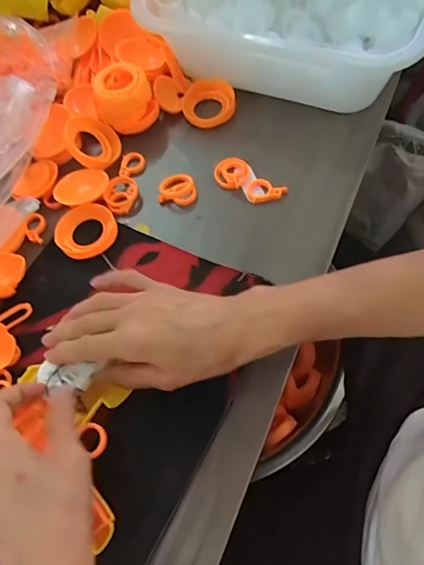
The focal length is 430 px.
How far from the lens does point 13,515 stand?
230mm

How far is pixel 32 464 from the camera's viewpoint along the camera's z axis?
24.4cm

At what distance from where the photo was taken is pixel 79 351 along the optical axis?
30.5 centimetres

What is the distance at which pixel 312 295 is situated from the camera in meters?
0.300

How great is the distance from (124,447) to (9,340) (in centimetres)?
13.5

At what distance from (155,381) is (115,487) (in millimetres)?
90

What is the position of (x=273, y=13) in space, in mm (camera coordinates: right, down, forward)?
(62, -272, 433)

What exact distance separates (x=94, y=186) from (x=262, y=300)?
0.746 ft

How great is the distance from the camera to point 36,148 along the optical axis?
0.461 metres

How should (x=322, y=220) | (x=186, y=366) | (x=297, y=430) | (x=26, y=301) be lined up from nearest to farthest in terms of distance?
(x=186, y=366) → (x=26, y=301) → (x=322, y=220) → (x=297, y=430)

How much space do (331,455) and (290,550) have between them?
121mm

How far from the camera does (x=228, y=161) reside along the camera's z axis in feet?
1.409

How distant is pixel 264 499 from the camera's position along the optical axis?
45.3cm

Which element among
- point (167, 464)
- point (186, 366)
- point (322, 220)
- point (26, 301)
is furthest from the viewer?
point (322, 220)

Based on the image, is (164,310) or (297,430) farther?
(297,430)

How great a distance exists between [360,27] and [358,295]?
10.74 inches

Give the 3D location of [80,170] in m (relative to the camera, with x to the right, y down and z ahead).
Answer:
(-0.133, -0.114, 0.433)

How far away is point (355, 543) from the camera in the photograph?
0.425m

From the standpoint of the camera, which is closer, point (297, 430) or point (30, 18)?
point (297, 430)

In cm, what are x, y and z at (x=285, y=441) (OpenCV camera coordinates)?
(8.6, 18.5, 49.8)

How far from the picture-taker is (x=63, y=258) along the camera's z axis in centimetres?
40.9

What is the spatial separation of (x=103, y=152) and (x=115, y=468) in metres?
0.318

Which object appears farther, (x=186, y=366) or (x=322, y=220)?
(x=322, y=220)
